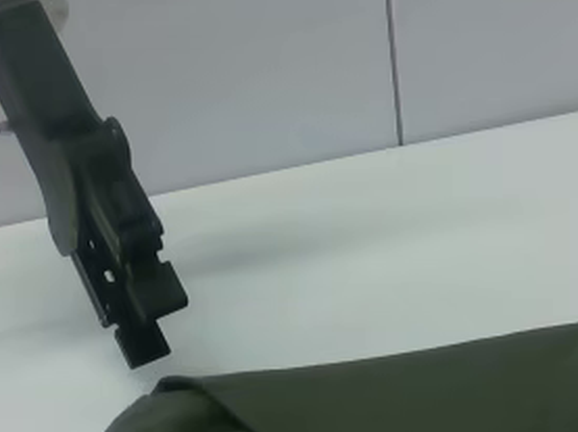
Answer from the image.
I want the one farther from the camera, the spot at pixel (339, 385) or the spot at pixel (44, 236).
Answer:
spot at pixel (44, 236)
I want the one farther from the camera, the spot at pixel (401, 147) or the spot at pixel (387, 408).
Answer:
spot at pixel (401, 147)
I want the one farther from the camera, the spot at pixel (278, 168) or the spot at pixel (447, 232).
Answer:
spot at pixel (278, 168)
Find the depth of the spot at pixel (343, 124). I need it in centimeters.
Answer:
86.4
